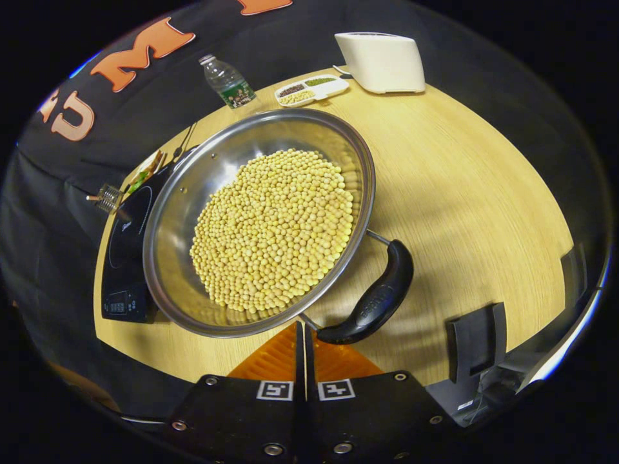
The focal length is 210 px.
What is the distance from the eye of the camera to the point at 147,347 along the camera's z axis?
20.6 cm

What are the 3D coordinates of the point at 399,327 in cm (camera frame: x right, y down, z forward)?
(7.5, 8.8, 14.2)

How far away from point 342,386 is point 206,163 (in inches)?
11.45

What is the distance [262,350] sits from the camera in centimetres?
9.9

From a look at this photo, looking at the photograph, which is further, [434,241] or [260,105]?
[260,105]

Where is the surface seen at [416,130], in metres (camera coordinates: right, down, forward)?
(0.151, -0.161, 0.229)

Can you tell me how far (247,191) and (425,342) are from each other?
255 millimetres

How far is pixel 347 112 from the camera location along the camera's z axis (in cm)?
28.8

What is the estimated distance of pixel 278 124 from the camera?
0.21m

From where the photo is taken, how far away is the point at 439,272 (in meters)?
0.15

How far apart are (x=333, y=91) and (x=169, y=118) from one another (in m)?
0.60

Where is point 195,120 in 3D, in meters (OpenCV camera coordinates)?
(-0.404, -0.467, 0.562)

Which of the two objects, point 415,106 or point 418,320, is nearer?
point 418,320

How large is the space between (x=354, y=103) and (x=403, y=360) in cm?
41.6

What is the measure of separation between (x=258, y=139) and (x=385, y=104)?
0.759 feet

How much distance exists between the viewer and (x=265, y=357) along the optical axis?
0.09 m

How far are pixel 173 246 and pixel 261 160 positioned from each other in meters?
0.17

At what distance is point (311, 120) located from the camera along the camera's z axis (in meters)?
0.18

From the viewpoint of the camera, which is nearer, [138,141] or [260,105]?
[260,105]

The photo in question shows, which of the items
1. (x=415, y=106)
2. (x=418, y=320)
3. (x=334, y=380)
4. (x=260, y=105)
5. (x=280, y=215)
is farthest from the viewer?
(x=260, y=105)

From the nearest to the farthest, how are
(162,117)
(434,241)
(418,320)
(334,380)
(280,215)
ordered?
(334,380), (418,320), (434,241), (280,215), (162,117)

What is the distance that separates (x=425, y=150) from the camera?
0.690 feet

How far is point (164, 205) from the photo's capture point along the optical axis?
21.5cm
